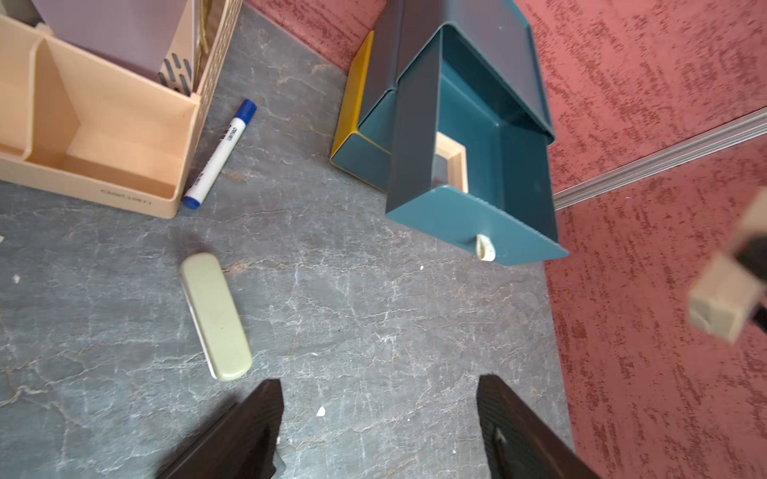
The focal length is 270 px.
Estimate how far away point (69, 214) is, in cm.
21.9
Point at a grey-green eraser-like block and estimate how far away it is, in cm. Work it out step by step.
Location: (206, 290)
Edge pixels: (194, 254), (236, 378)
Size in pixels = sqrt((236 - 194)**2 + (378 - 254)**2) = 131 px
Real size ~ 10.4 cm
Distance from the camera = focal length * real size / size in pixels = 270 * 10.4 / 131 = 21.4 cm
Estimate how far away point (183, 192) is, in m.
0.27
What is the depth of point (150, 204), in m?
0.23
